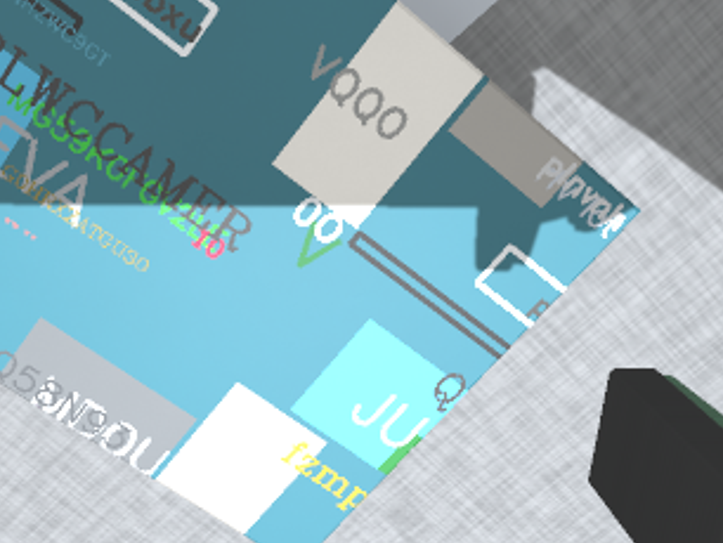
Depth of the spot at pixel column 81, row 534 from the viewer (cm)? 29.3 cm
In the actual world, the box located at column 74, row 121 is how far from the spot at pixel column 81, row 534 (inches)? 6.9 in
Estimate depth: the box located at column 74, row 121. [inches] 6.9 in
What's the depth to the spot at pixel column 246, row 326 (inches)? 7.7 in
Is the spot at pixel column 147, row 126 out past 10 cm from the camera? Yes
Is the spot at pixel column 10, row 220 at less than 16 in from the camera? Yes
